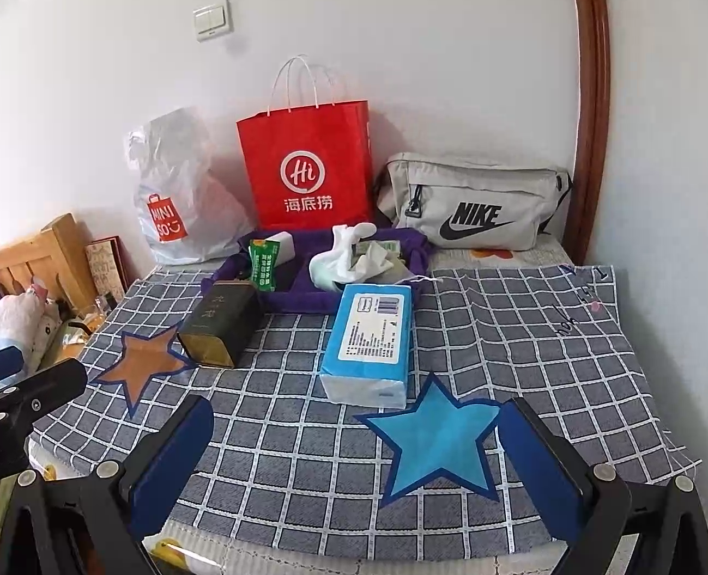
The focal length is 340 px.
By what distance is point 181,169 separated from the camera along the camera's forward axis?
1.737 ft

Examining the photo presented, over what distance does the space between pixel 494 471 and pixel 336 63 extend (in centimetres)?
72.3

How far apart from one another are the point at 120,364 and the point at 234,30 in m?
0.690

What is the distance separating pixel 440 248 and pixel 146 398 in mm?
561

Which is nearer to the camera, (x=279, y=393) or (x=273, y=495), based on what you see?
(x=273, y=495)

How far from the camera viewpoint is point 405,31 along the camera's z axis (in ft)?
1.705

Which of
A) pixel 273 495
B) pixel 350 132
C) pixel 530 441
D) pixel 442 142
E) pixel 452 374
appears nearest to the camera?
pixel 530 441

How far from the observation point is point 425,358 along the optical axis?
1.344 ft

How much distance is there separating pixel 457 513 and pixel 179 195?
63.8cm

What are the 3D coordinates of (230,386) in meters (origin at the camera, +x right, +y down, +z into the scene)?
(-0.158, 0.125, 0.395)

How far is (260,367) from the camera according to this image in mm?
421

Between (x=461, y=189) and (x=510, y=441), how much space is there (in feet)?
1.786

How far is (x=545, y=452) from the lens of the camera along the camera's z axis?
7.3 centimetres

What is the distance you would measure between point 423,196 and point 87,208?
1.003m

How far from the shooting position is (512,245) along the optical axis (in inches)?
23.61

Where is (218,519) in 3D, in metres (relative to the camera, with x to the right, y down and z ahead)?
(-0.133, 0.224, 0.250)

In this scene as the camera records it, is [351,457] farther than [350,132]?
No

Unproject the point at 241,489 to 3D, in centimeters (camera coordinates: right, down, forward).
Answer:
(-11.6, 20.4, 28.3)

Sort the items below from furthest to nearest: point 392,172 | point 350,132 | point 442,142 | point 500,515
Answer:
point 442,142, point 392,172, point 350,132, point 500,515

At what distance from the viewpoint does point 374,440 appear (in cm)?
32.0

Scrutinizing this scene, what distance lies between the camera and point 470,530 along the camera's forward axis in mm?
230

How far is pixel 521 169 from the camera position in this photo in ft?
1.795
